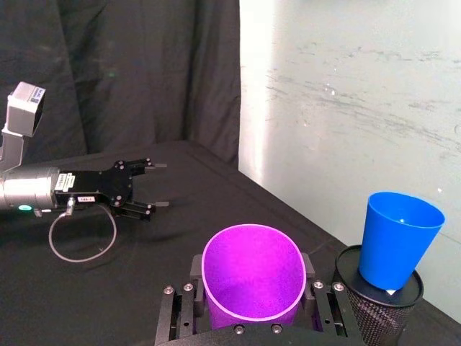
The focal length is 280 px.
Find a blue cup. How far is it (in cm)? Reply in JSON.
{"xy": [391, 239], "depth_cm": 24.7}
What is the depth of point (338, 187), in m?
0.819
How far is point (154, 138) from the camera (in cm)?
87.6
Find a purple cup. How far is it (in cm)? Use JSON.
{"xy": [253, 269], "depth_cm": 17.0}
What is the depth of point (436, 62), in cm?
54.3
